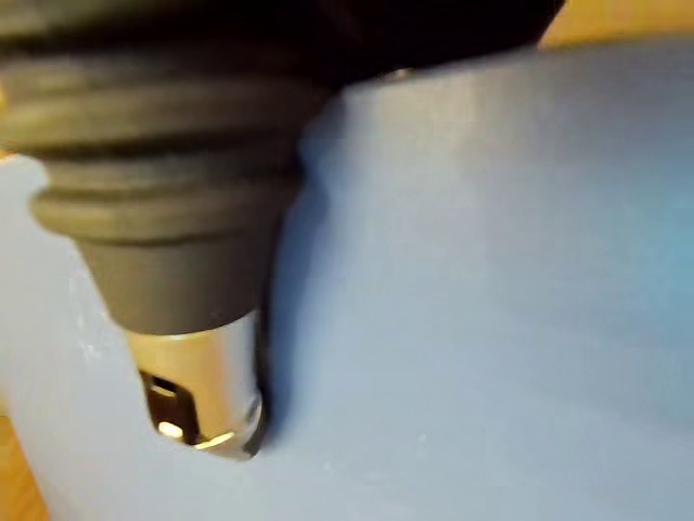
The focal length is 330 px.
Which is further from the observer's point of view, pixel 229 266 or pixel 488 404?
pixel 488 404

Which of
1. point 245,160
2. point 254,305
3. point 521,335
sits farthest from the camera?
point 521,335

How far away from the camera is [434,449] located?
140mm

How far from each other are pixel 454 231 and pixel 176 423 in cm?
10.8

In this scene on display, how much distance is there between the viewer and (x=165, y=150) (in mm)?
61

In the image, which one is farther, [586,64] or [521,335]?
[521,335]

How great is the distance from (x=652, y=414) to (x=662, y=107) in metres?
0.093

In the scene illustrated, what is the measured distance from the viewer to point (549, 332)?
108 mm

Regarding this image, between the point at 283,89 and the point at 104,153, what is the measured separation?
36mm

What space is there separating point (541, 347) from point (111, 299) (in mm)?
130

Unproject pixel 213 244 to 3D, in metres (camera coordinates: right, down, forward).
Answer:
(-0.027, -0.007, 0.072)

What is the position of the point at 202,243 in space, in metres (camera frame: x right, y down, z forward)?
(-0.029, -0.007, 0.071)

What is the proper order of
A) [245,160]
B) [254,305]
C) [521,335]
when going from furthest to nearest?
[521,335]
[254,305]
[245,160]

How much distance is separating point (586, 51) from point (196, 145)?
9.5 centimetres

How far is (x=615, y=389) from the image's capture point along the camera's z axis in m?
0.106

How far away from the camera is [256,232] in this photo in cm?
7.7

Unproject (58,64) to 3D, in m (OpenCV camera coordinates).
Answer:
(-0.046, -0.035, 0.053)

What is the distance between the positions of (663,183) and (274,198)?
100 millimetres

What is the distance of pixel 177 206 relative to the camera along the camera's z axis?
0.065 m

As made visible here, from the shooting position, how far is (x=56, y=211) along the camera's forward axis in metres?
0.069

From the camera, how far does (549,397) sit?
0.115 meters

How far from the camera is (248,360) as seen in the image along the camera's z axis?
96 mm

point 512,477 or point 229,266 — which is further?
point 512,477
